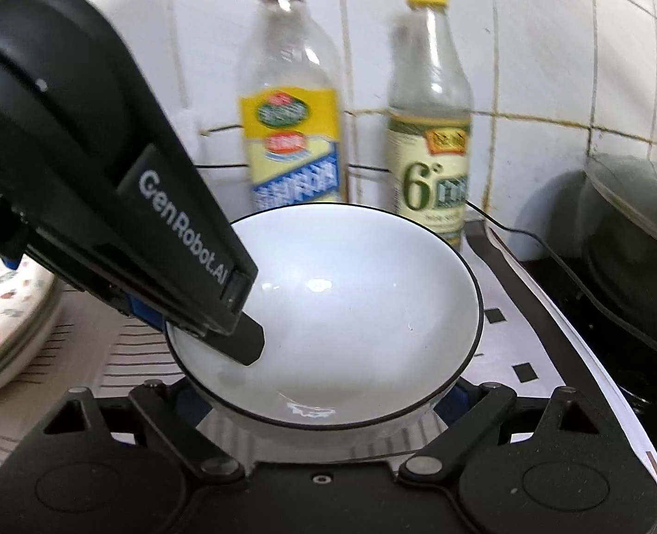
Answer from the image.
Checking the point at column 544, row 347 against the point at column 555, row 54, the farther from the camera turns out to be the point at column 555, row 54.
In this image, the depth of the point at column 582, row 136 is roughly 28.1 centimetres.
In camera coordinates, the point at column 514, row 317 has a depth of 21.6 centimetres.
